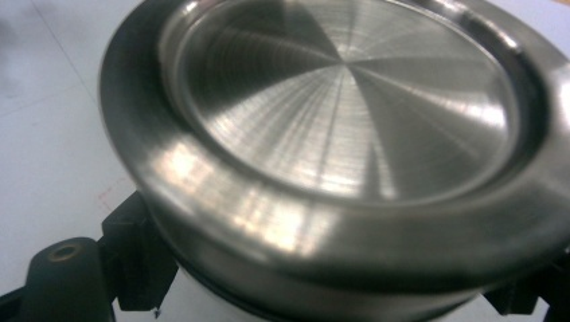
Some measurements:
Quick one: depth of the spot at pixel 511,303? Reply in plain English. In camera coordinates, the spot at pixel 511,303 has a depth of 7 centimeters.
Distance from camera: which is greater, the spot at pixel 179,307 or the spot at pixel 129,256? Reply in plain English. Comparing the spot at pixel 129,256 and the spot at pixel 179,307, the more distant object is the spot at pixel 179,307.
Please verify whether the lens is less than 20 centimeters from the spot at pixel 175,281. True or false? True
For the spot at pixel 50,129 and the spot at pixel 26,305, which is farther from the camera? Reply in plain English. In terms of distance to the camera, between the spot at pixel 50,129 and the spot at pixel 26,305 the larger belongs to the spot at pixel 50,129.
Please report the distance between the lens and the spot at pixel 74,113. Reply in plain English. The estimated depth of the spot at pixel 74,113 from the camera is 21 centimeters.
What's the length of the vector from the spot at pixel 74,113 to the spot at pixel 50,129? Reply in plain English. distance from the spot at pixel 74,113 to the spot at pixel 50,129 is roughly 2 centimeters
